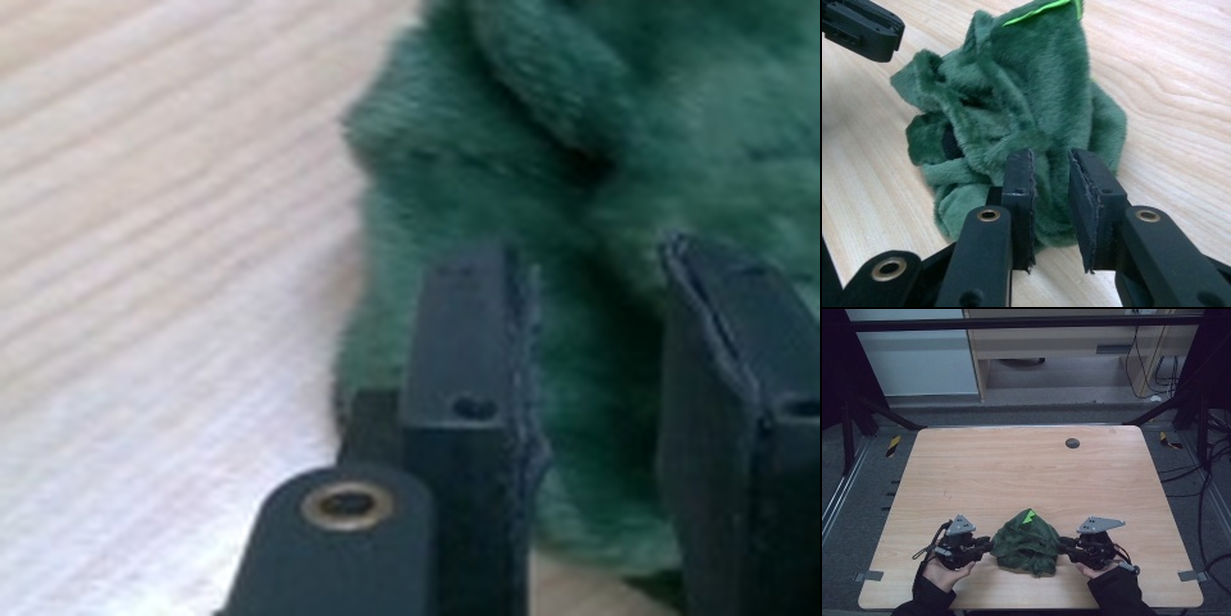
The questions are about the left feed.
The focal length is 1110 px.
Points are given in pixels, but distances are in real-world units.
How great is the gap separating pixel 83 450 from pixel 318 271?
0.150 feet

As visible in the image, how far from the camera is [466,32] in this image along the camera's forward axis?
156mm

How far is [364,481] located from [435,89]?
91 millimetres

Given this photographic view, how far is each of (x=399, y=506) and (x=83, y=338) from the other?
114 mm

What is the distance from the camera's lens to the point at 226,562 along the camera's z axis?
162mm

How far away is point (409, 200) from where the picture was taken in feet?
0.516

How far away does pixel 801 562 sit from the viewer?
7.6 centimetres

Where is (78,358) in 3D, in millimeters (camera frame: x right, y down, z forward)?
(-50, 8, 173)

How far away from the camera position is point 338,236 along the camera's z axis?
18.7 cm

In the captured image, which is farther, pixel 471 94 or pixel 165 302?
pixel 165 302

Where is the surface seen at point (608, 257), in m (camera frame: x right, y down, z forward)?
(0.027, -0.007, 0.150)

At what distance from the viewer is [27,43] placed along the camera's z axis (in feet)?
0.645

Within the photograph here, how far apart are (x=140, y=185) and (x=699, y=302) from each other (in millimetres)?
121

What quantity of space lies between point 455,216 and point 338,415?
0.037 metres

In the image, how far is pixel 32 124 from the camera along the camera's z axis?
7.47 inches

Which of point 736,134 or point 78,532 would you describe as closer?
point 736,134

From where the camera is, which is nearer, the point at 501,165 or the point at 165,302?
the point at 501,165

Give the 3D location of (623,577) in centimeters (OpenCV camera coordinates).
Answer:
(3.2, 4.1, 16.6)

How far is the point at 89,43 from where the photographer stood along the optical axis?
0.198 m

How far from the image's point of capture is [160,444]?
168mm

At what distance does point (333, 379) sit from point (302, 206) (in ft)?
0.106
